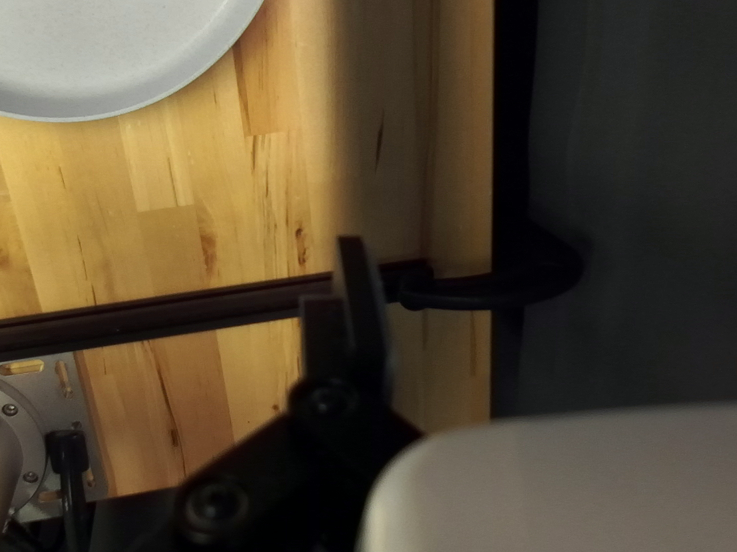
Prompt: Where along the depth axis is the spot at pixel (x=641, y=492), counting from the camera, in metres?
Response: 0.073 metres.

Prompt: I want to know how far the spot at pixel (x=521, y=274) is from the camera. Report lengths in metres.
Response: 0.457 metres.

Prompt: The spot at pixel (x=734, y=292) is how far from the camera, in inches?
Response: 15.7 inches.

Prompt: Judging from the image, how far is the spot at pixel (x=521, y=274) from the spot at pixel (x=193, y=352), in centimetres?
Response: 21.6 centimetres.

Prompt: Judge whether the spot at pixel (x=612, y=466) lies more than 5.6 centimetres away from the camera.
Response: Yes.

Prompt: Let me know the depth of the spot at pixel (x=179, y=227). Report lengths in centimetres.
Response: 42.2 centimetres.

